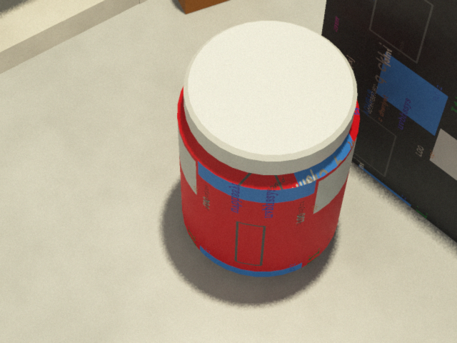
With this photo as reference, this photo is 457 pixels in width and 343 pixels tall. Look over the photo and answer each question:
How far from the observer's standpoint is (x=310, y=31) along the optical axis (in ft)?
1.488

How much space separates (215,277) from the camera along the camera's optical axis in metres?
0.513

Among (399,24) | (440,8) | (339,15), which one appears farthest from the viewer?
(339,15)

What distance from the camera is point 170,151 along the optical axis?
55.3 centimetres

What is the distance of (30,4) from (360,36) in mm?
215

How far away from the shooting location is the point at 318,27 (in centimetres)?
60.1

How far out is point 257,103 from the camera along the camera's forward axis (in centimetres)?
43.2

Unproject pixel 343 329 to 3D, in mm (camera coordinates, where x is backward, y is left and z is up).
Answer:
(-499, -57, -79)

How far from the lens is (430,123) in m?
0.473

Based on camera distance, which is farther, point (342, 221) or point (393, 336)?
point (342, 221)

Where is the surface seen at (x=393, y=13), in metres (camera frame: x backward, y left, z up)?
(-0.440, -0.073, 0.070)

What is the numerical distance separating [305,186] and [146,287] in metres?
0.118

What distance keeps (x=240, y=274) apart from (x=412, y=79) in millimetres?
132

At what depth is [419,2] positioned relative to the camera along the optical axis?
16.64 inches

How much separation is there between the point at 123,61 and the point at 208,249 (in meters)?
0.142

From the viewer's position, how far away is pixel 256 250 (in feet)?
1.582

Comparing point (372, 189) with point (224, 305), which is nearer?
point (224, 305)
